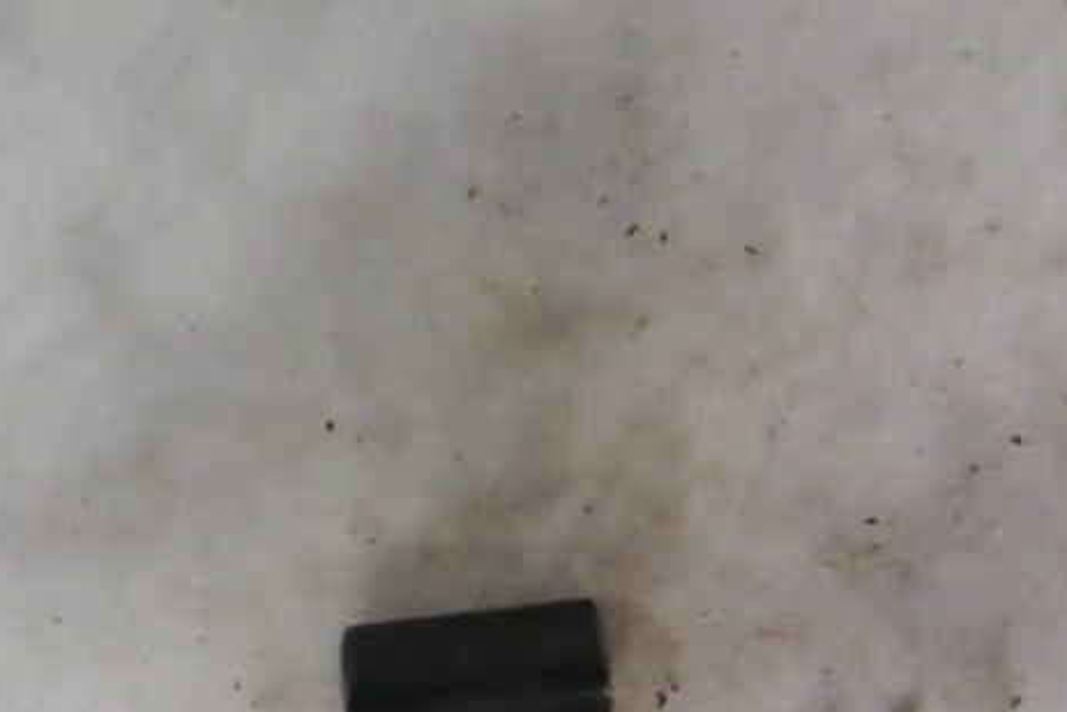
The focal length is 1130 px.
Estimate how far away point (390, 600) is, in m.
0.157
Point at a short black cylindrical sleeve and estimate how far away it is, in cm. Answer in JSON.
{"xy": [475, 676], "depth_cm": 14.4}
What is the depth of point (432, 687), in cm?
14.4
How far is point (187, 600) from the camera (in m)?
0.155
